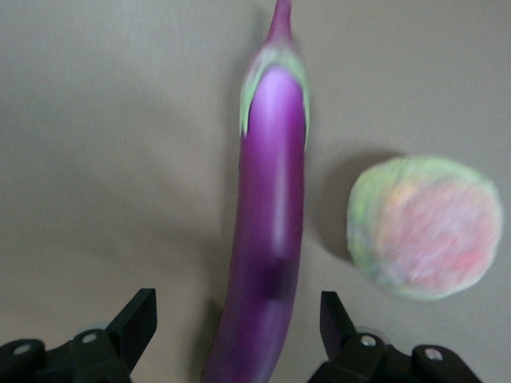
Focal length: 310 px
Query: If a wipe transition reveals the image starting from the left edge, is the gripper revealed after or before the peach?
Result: before
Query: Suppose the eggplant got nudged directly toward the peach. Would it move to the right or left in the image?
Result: right
